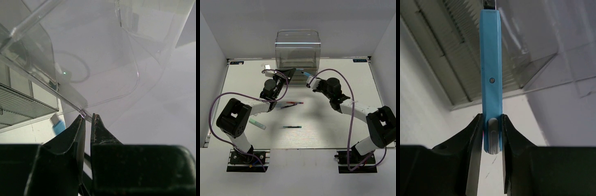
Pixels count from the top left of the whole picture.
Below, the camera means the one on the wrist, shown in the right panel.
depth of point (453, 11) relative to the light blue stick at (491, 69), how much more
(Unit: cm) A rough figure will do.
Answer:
about 6 centimetres
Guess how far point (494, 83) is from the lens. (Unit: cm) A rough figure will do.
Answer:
about 13 centimetres
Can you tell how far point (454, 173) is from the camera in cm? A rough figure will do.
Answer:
about 5 centimetres
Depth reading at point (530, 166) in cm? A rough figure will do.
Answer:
about 3 centimetres
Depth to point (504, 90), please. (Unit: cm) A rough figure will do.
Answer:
about 21 centimetres
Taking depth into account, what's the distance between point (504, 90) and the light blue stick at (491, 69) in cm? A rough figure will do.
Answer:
about 8 centimetres
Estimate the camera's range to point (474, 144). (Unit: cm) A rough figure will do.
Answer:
about 8 centimetres
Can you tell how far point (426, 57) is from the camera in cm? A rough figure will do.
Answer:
about 27 centimetres
